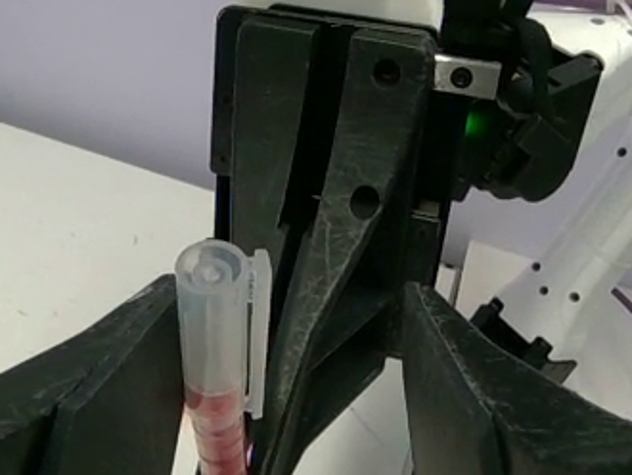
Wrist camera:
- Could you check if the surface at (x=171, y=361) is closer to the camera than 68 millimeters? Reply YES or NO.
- NO.
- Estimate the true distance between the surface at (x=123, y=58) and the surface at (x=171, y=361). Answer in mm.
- 812 millimeters.
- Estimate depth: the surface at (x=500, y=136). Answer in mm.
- 311 millimeters.
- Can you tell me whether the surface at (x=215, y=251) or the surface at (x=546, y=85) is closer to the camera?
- The surface at (x=215, y=251).
